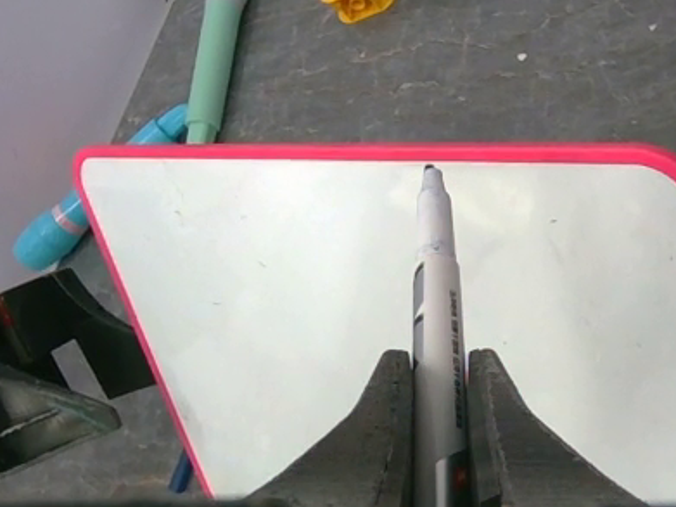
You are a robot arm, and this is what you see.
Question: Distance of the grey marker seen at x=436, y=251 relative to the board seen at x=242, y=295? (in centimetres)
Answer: 25.0 cm

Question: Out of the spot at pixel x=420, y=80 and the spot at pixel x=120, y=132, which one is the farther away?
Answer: The spot at pixel x=120, y=132

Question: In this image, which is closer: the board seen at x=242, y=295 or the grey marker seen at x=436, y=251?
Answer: The grey marker

